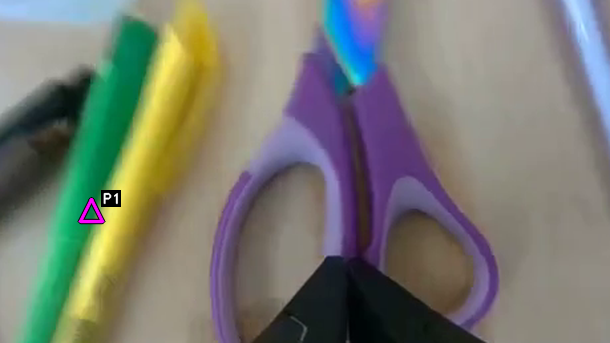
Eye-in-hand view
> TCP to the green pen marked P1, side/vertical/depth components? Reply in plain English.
Reaching the green pen marked P1 means the fingers travel 0.070 meters left, 0.013 meters up and 0.013 meters forward.
